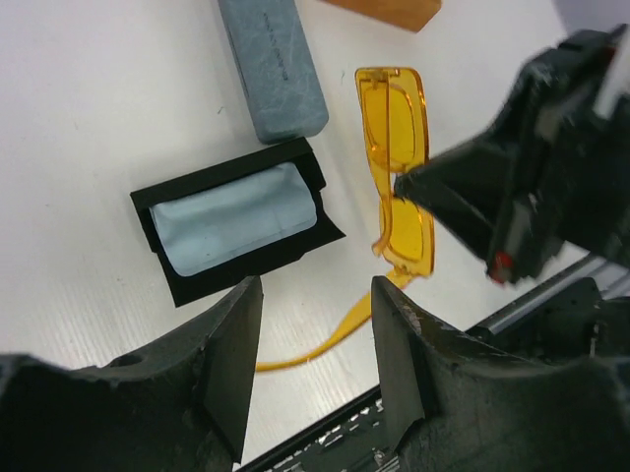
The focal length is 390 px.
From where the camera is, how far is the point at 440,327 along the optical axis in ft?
0.305

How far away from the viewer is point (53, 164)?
31.2 centimetres

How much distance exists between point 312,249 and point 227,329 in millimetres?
250

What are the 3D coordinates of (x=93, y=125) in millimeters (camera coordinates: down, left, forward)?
(-94, 195, 325)

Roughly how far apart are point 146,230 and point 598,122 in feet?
0.967

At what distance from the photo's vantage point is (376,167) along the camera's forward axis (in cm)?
24.8

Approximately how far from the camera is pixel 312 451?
0.351 metres

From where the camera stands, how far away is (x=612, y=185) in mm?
136

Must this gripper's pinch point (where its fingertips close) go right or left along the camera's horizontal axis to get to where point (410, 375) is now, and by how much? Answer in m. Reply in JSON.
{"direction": "right", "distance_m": 0.022}

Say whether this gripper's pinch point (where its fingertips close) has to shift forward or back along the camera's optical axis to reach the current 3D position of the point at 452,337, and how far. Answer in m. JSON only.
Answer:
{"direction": "back", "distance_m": 0.062}

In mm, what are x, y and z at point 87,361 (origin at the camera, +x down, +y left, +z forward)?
(101, 186, 303)

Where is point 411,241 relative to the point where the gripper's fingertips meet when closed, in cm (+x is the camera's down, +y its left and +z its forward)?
(-1.5, -6.5, 11.4)

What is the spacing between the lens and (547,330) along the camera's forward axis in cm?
43.0

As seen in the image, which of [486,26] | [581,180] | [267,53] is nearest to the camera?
[581,180]

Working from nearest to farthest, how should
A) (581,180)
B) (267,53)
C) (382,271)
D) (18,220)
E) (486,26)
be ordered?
(581,180)
(18,220)
(267,53)
(382,271)
(486,26)

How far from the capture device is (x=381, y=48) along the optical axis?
1.414 ft

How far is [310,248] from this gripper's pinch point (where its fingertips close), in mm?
193

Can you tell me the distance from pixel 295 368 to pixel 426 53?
0.382 metres

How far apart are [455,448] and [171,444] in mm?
47

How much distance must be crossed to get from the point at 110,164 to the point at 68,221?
0.058 metres

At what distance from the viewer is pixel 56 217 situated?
308 millimetres

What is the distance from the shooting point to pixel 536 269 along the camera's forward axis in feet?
0.540

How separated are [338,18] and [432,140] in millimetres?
170

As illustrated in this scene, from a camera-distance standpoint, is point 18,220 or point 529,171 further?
point 18,220

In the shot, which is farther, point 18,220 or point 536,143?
point 18,220

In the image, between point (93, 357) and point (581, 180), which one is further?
point (93, 357)

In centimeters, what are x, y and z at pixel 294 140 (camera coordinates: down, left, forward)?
(-8.8, 2.4, 35.6)
